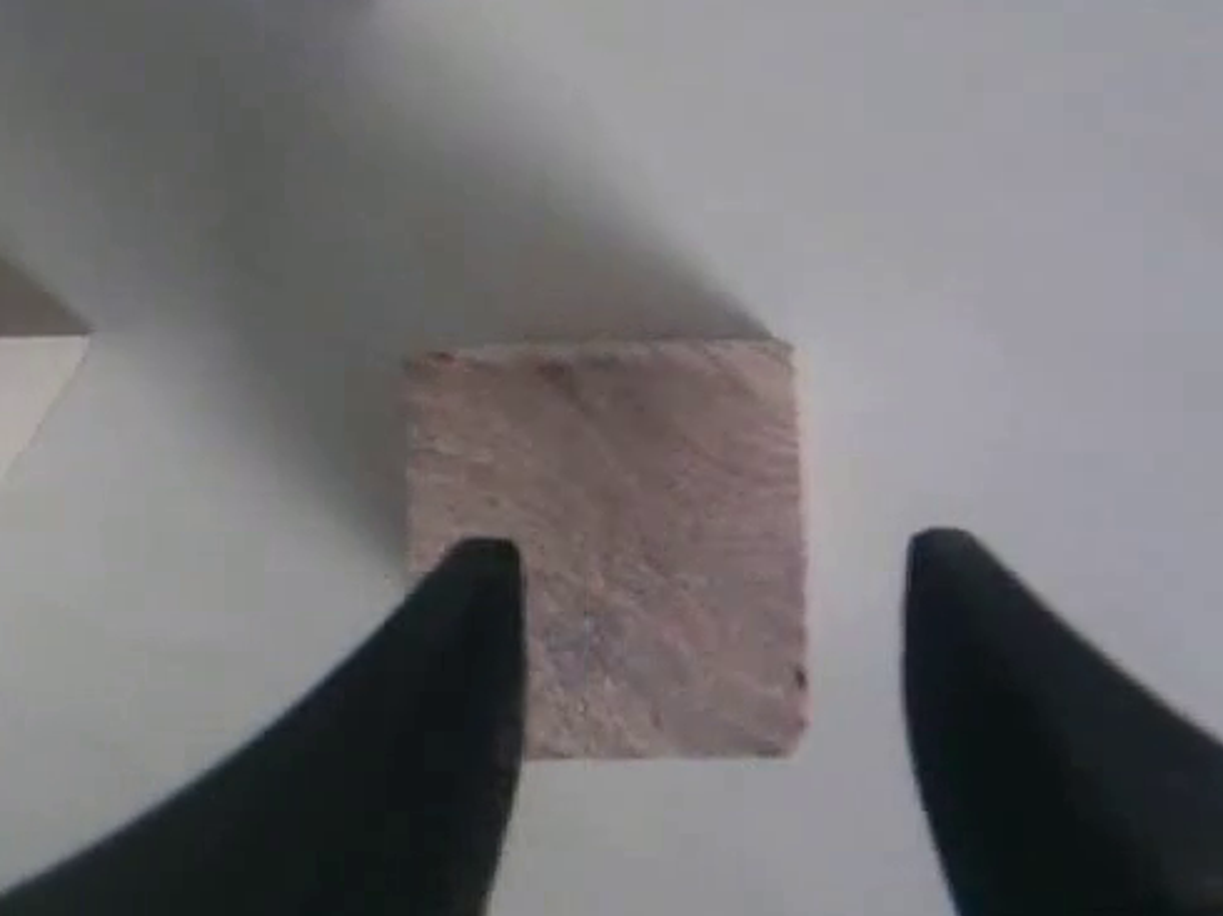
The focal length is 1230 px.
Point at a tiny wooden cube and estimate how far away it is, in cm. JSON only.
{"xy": [635, 467], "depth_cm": 15.0}
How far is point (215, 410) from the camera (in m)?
0.204
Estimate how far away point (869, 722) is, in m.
0.198
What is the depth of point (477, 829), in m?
0.100
